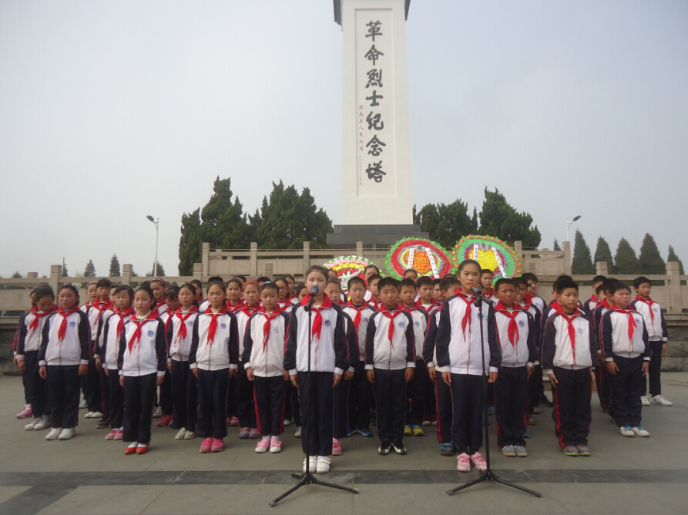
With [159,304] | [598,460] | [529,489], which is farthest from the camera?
[159,304]

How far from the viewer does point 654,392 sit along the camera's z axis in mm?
5250

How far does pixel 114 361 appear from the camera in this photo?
14.2 ft

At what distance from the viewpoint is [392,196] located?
527 inches

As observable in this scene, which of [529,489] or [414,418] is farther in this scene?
[414,418]

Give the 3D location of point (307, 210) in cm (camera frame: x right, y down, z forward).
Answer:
(-178, -233, 2344)

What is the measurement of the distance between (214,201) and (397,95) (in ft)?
38.5

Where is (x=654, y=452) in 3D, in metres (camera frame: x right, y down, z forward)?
(2.35, 1.48, 3.62)

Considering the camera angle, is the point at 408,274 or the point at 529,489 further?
the point at 408,274

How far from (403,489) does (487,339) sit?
46.7 inches

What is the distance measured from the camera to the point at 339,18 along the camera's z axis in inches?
626

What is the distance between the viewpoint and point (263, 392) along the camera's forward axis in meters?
3.82

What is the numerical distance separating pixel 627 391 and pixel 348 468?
8.71 ft

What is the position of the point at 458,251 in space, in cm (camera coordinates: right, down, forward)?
(194, -10, 805)

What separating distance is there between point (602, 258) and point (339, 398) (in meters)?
30.4

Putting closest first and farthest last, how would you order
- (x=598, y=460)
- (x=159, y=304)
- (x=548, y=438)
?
(x=598, y=460), (x=548, y=438), (x=159, y=304)

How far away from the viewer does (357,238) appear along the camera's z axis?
12.9 metres

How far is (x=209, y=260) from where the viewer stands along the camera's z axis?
447 inches

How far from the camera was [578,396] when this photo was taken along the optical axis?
12.1ft

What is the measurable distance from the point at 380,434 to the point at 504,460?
0.91 meters

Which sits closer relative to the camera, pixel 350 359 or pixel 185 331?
pixel 350 359

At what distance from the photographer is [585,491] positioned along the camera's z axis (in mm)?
2822

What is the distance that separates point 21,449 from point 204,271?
24.0 ft
